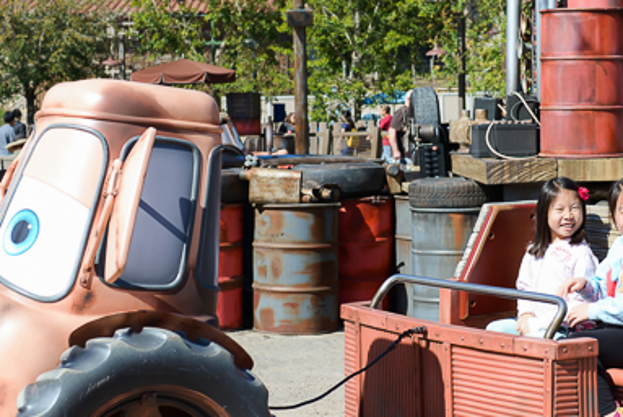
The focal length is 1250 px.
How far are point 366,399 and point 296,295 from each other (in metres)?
4.79

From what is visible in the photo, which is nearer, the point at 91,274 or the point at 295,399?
the point at 91,274

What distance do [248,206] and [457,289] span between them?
5.24 meters

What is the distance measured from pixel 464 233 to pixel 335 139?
2184 cm

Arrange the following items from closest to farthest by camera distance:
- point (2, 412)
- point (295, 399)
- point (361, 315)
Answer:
point (2, 412) < point (361, 315) < point (295, 399)

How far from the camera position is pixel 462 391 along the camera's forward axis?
521 cm

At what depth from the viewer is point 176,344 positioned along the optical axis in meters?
4.31

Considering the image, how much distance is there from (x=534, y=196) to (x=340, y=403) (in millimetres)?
2645

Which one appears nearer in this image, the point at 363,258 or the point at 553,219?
the point at 553,219

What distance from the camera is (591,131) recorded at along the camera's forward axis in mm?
9964

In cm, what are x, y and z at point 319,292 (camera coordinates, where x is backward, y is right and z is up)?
(-1058, 7, -71)

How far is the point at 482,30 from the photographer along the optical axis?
35364mm

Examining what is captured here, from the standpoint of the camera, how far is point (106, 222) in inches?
172

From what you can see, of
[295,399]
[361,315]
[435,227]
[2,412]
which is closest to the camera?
[2,412]

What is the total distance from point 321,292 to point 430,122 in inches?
70.8

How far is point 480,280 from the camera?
6266 millimetres

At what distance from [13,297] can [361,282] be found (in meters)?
6.69

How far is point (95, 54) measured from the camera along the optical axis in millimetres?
37953

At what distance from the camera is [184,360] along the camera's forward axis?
4.30 metres

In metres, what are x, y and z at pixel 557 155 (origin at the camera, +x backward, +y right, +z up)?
(-10.08, 2.01, 0.43)

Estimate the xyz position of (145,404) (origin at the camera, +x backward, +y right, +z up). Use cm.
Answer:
(-434, -57, -68)

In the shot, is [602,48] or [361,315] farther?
[602,48]

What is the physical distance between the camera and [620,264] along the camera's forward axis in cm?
574
